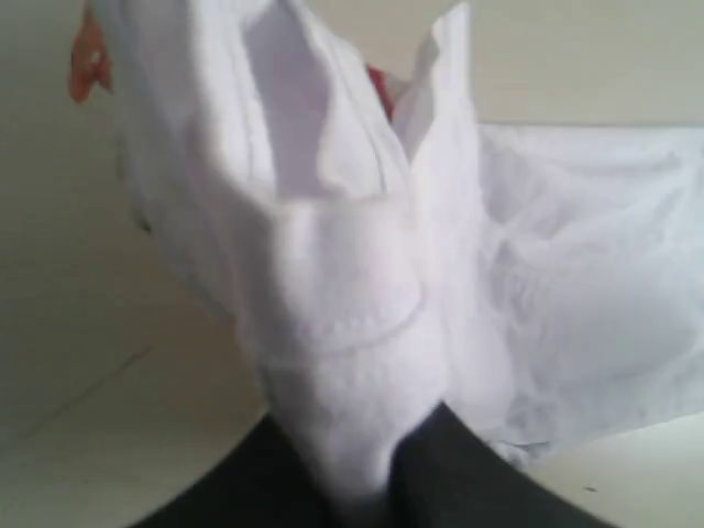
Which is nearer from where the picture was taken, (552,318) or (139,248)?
(139,248)

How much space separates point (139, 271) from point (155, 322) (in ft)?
0.079

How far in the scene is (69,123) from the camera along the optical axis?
229mm

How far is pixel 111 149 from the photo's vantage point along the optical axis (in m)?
0.237

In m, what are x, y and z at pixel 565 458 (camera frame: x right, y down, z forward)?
(0.151, 0.153, 0.383)

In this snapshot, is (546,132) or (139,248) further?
(546,132)

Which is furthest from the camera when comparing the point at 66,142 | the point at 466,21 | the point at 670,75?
the point at 670,75

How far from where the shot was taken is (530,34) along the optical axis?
1.296 ft

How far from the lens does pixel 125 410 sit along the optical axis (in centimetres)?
23.4

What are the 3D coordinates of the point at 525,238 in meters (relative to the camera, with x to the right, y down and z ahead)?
(0.116, -0.001, 0.360)

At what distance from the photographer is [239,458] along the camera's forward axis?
7.5 centimetres

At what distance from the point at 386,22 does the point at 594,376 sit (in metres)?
0.275

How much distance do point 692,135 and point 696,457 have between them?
0.288 metres

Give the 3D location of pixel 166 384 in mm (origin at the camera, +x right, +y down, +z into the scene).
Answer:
(-82, 65, 244)

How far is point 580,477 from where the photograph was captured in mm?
393

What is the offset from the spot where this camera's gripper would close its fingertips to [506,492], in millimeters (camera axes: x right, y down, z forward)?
(17, -2, -55)

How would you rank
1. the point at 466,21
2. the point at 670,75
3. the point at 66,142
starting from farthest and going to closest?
the point at 670,75
the point at 466,21
the point at 66,142

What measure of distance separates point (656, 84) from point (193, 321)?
448 millimetres

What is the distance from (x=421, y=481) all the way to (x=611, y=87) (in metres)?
0.455

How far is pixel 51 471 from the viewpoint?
21.8 cm

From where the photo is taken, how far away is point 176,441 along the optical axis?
24.4cm

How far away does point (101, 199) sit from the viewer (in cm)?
23.4

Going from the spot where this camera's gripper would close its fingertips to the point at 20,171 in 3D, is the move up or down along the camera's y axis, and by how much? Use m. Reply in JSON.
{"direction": "up", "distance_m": 0.059}

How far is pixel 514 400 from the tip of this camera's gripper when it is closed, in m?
0.259

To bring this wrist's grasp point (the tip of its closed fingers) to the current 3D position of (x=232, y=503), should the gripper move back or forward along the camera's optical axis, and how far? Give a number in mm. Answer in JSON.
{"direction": "back", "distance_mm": 57}

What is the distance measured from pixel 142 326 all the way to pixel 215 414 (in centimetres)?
5.3

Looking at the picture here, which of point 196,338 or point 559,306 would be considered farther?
point 559,306
